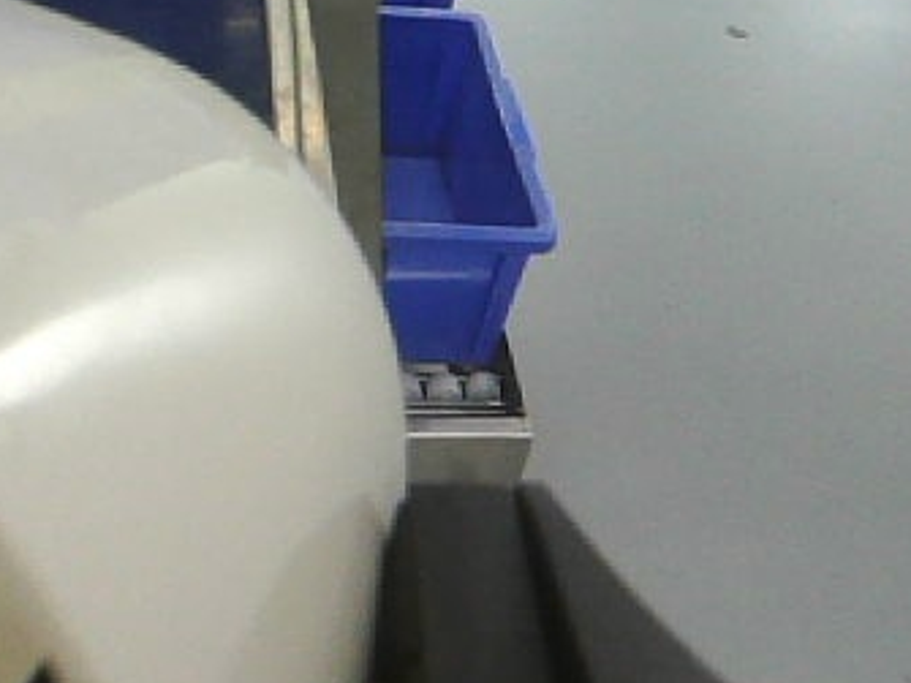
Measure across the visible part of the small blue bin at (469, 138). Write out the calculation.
True size ~ 37.0 cm
Opposite edges: (466, 12), (475, 366)
Size in the image = sqrt((475 - 466)**2 + (366 - 12)**2) = 354 px
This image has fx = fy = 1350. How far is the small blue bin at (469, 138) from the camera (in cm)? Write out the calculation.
Distance from the camera = focal length * true size / size in the image = 1350 * 37.0 / 354 = 141.1 cm
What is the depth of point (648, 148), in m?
1.802
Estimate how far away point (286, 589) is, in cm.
9.2
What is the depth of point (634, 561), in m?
1.302
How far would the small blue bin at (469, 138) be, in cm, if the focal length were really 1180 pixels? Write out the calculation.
Distance from the camera = focal length * true size / size in the image = 1180 * 37.0 / 354 = 123.3 cm
